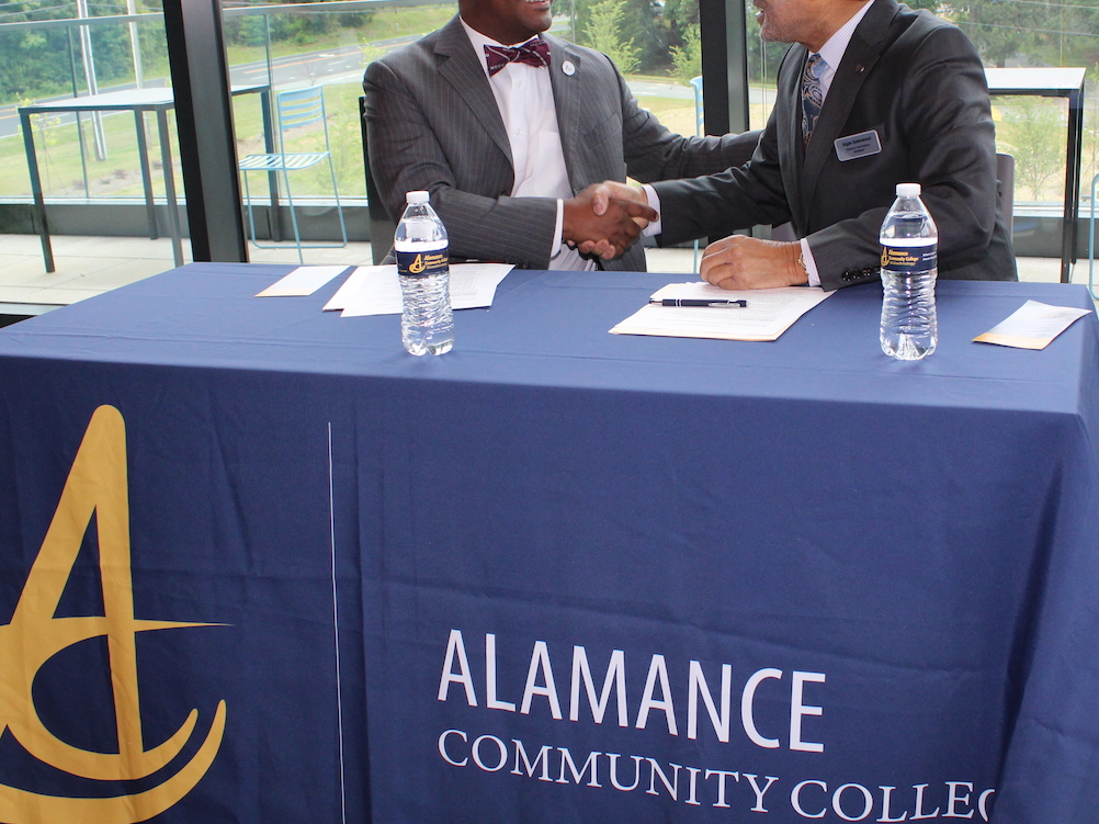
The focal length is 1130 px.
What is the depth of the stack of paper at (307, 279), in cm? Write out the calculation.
Endpoints: (257, 294), (346, 268)
Actual size ≈ 17.6 cm
Size in pixels = √((346 - 257)² + (294 - 268)²) = 93 px
Depth = focal length × actual size / size in pixels = 1130 × 17.6 / 93 = 213.8 cm
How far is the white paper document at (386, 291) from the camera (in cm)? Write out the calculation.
Endpoints: (337, 289), (503, 279)
Actual size ≈ 29.8 cm
Size in pixels = √((503 - 337)² + (289 - 279)²) = 166 px
Depth = focal length × actual size / size in pixels = 1130 × 29.8 / 166 = 202.9 cm
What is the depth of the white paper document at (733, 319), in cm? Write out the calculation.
Endpoints: (611, 332), (831, 293)
Actual size ≈ 35.0 cm
Size in pixels = √((831 - 611)² + (332 - 293)²) = 223 px
Depth = focal length × actual size / size in pixels = 1130 × 35.0 / 223 = 177.4 cm
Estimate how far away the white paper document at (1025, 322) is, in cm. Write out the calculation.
Endpoints: (973, 340), (1089, 310)
Actual size ≈ 17.7 cm
Size in pixels = √((1089 - 973)² + (340 - 310)²) = 120 px
Depth = focal length × actual size / size in pixels = 1130 × 17.7 / 120 = 166.7 cm
